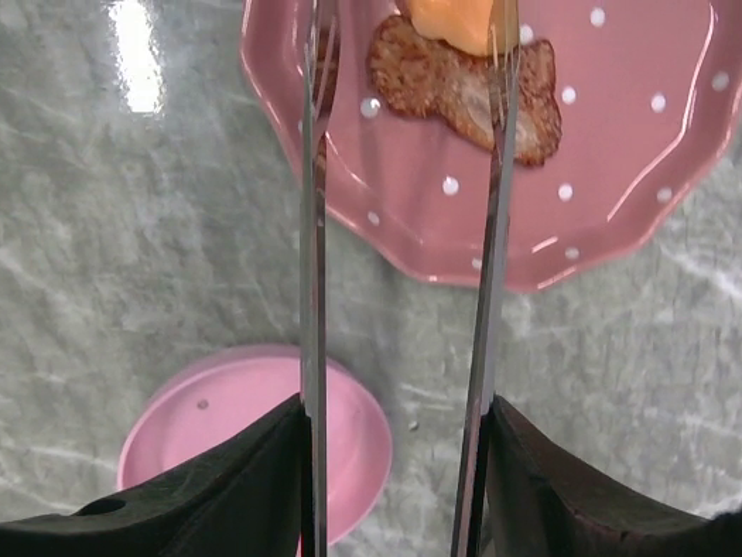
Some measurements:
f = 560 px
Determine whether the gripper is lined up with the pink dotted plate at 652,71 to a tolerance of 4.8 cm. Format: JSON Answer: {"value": false}
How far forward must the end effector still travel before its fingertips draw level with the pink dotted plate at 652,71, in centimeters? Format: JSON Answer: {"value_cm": 14.6}
